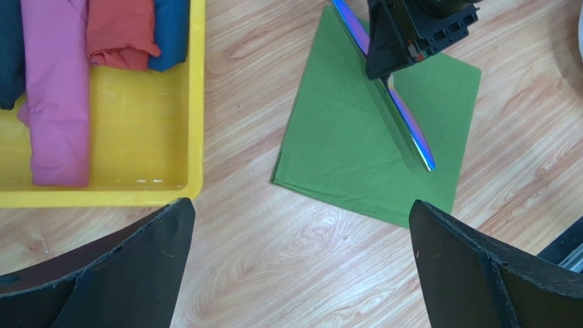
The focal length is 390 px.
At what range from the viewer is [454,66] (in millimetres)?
436

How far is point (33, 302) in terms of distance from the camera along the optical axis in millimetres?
63

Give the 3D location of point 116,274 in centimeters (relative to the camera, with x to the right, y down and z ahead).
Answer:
(-4.0, 2.5, 9.0)

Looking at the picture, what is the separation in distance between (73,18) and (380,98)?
0.29m

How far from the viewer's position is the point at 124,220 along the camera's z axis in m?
0.35

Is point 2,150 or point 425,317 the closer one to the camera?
point 2,150

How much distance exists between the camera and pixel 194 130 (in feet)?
1.01

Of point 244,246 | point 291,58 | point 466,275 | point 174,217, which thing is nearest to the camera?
point 466,275

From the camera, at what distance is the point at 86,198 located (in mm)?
286

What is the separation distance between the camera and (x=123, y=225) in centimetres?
34.9

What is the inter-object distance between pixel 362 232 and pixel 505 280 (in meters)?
0.32

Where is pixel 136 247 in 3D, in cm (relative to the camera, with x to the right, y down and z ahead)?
(-4.0, 2.1, 10.1)

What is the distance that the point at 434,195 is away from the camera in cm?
41.4

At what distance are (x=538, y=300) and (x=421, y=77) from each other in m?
0.39

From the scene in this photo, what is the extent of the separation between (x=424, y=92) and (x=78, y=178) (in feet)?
1.15

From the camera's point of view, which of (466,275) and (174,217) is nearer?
(466,275)

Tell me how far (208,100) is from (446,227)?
11.89 inches

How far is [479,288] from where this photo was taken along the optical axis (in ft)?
0.30

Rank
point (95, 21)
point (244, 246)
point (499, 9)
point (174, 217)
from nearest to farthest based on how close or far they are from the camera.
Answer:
point (174, 217) < point (95, 21) < point (244, 246) < point (499, 9)

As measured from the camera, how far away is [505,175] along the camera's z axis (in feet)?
1.43

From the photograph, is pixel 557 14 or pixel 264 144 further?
pixel 557 14

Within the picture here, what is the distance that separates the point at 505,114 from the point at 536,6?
15.3cm

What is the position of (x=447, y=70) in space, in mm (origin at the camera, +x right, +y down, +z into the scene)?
(178, -106, 433)
